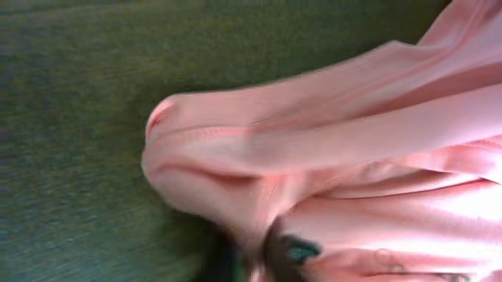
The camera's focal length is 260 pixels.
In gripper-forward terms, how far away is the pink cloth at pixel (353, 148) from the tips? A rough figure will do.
3 cm or so.
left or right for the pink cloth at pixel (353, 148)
My answer: right.
